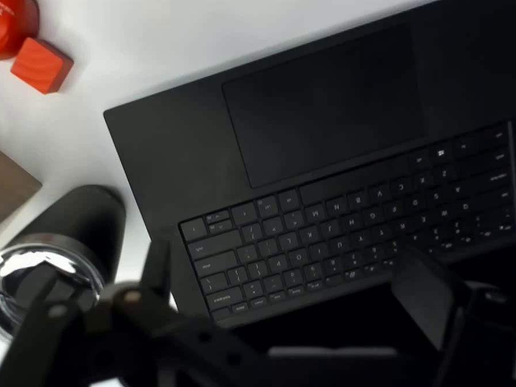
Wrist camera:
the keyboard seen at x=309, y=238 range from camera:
14.9 in
